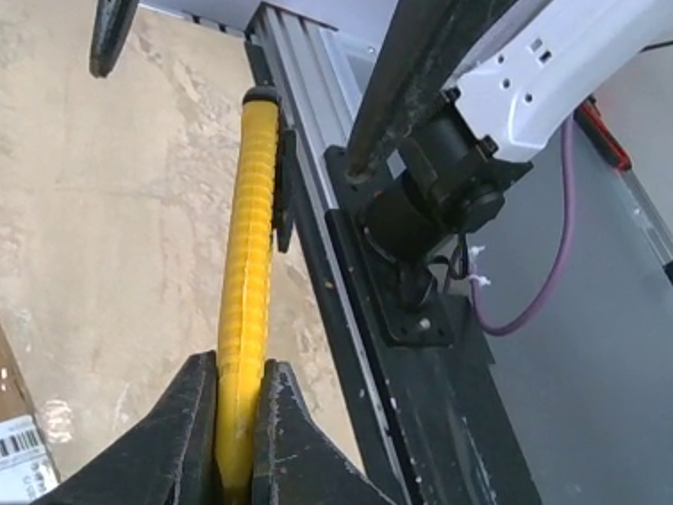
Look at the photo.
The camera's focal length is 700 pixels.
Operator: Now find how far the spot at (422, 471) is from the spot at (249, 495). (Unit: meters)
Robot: 0.397
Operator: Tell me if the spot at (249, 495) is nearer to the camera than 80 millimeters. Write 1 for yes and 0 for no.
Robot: 0
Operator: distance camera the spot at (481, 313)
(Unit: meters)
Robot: 0.612
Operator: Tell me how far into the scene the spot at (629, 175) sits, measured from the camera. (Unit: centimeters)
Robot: 100.4
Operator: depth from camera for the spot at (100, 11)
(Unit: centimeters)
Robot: 14.4
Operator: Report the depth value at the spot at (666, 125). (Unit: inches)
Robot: 95.5
